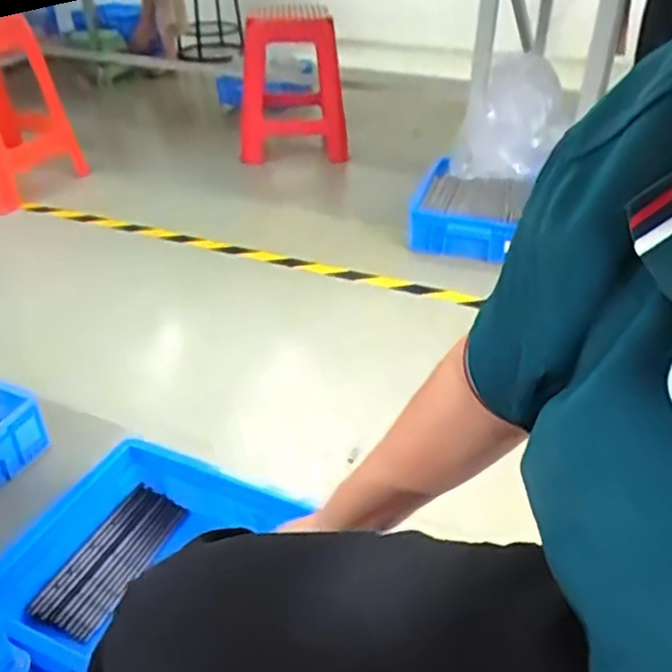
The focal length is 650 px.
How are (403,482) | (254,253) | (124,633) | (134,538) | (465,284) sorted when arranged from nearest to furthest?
(124,633)
(403,482)
(134,538)
(465,284)
(254,253)

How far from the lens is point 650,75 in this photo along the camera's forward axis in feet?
0.750

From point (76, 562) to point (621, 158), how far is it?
905 millimetres

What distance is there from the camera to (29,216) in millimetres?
2147

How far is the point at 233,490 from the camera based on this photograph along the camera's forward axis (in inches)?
37.84

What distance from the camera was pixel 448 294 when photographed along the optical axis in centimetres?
152.5

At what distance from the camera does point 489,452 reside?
20.33 inches

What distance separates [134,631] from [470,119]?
4.890ft

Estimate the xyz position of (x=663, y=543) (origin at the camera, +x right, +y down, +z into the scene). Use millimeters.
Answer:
(111, 70, 221)

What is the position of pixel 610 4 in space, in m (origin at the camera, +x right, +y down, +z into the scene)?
(0.620, -0.750, 1.471)

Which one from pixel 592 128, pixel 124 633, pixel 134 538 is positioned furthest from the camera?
pixel 134 538

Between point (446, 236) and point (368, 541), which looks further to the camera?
point (446, 236)

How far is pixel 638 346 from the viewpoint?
8.77 inches

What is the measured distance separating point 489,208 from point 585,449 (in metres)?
1.386

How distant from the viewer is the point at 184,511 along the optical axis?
1.012 m

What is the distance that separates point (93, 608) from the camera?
87.2 cm

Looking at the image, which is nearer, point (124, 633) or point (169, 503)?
point (124, 633)

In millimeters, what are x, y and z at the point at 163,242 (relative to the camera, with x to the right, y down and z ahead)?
(-541, -293, 2036)

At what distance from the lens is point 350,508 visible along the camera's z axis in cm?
55.0

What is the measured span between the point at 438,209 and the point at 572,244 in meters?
1.356

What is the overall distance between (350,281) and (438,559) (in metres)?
1.218

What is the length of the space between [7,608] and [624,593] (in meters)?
0.849

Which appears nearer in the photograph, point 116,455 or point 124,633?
point 124,633
